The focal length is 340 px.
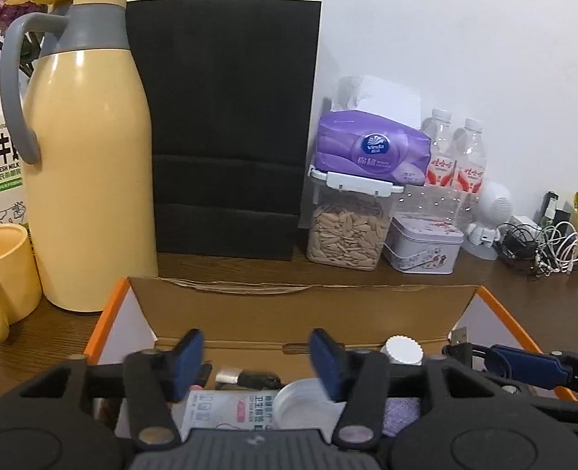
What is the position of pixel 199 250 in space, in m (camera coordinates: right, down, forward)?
(-0.116, 0.020, 0.432)

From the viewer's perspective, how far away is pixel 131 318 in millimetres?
230

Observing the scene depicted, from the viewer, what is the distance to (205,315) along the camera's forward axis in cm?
26.6

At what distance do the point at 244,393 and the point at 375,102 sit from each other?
380 millimetres

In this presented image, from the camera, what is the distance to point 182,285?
0.25 metres

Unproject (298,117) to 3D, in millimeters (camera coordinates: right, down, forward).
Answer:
(12, -134, 373)

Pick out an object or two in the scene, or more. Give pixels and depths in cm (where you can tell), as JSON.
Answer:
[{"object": "metal plug", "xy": [242, 377]}, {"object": "white packet", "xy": [230, 410], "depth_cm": 15.1}, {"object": "white lid", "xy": [300, 403], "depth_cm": 14.2}, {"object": "open cardboard box", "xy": [305, 312], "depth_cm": 27.8}, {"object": "black paper bag", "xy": [225, 129], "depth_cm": 37.8}, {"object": "tin", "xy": [426, 246], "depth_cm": 43.9}]

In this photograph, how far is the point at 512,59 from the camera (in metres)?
0.46

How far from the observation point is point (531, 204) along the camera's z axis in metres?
0.59

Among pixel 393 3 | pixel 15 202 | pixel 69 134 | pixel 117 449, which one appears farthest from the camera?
pixel 393 3

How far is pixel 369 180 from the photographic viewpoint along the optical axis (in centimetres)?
38.2

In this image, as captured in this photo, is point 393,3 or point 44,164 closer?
point 44,164

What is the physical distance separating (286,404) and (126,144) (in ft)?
0.80

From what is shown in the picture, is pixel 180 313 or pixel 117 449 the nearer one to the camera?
pixel 117 449

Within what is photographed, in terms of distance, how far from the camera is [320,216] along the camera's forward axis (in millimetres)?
417

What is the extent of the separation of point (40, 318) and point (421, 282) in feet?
1.52

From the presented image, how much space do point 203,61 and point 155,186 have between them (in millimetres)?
164

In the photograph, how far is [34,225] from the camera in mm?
252
